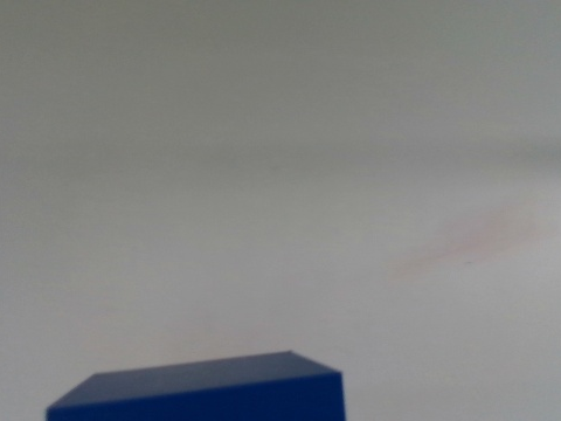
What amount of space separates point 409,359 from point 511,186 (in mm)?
115

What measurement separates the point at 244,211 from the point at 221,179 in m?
0.022

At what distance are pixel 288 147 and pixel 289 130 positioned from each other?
1.0cm

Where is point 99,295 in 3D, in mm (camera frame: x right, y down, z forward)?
(-96, 45, 287)

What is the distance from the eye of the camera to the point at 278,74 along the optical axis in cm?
30.2

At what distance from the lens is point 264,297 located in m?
0.291

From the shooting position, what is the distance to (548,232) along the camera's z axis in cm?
30.0

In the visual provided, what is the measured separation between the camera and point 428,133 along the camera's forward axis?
0.302 metres

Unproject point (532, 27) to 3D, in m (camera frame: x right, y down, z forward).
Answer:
(0.149, -0.109, 0.310)

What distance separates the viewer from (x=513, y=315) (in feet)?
0.969

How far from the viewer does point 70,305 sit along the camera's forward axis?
286 mm

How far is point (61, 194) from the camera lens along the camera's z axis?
0.290 m

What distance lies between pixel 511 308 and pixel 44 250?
25.8 cm

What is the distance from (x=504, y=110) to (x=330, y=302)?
0.151 m

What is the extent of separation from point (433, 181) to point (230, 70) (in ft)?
0.430

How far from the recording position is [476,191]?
0.300 meters

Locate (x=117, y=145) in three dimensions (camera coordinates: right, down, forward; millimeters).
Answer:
(-89, -36, 294)

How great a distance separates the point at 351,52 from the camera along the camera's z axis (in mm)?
305
